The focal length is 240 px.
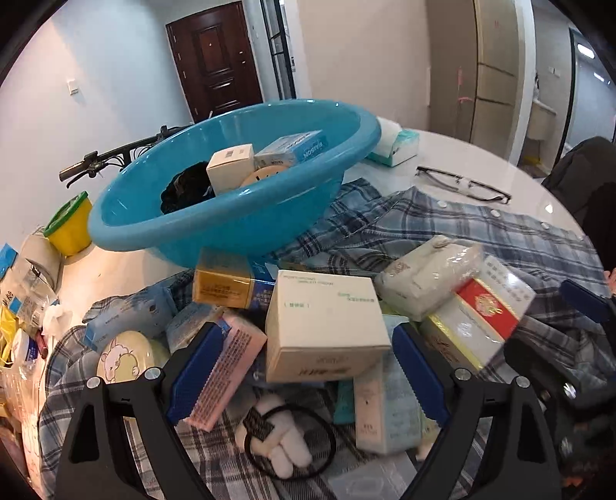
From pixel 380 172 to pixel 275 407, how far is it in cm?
31.1

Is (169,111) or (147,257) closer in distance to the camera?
(147,257)

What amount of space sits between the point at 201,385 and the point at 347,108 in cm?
30.5

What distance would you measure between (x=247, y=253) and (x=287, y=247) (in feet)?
0.156

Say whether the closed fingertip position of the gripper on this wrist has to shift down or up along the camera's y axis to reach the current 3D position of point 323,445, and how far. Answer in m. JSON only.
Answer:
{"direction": "down", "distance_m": 0.081}

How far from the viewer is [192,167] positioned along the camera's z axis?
26.1 centimetres

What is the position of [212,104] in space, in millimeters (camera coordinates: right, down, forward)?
(-1533, -2505, 2994)

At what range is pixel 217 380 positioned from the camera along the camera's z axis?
0.105 metres

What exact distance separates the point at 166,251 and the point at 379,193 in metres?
0.239

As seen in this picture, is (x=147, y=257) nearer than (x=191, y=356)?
No

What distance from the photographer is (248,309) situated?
0.133m

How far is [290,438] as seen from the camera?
104 mm

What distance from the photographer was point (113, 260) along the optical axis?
0.898 feet

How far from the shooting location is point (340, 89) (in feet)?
3.939

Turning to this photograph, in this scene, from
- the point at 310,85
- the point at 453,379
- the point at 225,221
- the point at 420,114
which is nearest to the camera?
the point at 453,379

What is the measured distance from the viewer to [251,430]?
106 mm

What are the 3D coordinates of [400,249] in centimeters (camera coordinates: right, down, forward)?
(8.5, -1.0, 20.4)

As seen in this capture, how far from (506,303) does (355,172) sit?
0.257 meters

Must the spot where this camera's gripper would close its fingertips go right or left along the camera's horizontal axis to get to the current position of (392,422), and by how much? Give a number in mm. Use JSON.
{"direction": "right", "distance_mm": 43}

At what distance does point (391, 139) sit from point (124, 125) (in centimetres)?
173.1

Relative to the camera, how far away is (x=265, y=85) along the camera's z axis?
277.7cm

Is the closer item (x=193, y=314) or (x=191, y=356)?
(x=191, y=356)

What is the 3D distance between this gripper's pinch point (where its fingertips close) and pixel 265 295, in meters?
0.029

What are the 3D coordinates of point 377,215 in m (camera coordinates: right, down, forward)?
(0.073, -0.046, 0.238)

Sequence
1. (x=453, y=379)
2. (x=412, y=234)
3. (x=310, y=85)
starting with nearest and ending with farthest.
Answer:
(x=453, y=379)
(x=412, y=234)
(x=310, y=85)

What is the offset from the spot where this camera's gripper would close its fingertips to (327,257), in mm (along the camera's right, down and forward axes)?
(19, -37, 83)

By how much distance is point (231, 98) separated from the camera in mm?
3024
